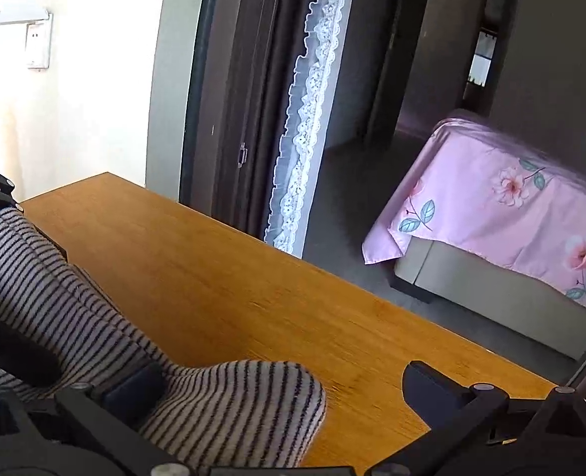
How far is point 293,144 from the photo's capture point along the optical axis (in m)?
0.761

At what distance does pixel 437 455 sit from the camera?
0.191 feet

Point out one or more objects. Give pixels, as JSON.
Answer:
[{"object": "lace curtain", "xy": [306, 101]}]

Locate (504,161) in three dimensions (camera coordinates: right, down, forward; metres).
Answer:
(0.574, -0.219, 0.887)

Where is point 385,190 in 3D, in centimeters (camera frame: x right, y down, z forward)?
(51.1, -27.1, 203.7)

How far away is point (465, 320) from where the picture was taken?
1.128 m

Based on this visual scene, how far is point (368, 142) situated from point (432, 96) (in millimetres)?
1206

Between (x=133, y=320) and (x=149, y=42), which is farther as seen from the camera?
(x=149, y=42)

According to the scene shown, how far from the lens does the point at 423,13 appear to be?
2.791m

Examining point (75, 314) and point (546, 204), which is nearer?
point (75, 314)

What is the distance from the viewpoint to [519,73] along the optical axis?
7.604ft

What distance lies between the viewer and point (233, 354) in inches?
8.87

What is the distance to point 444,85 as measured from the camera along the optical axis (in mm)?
3422

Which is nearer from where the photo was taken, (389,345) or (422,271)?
(389,345)

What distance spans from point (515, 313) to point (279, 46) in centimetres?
101.9

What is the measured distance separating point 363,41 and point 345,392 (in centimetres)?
252.1

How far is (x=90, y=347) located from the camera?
5.38 inches

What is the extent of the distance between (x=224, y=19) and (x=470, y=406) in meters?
0.564
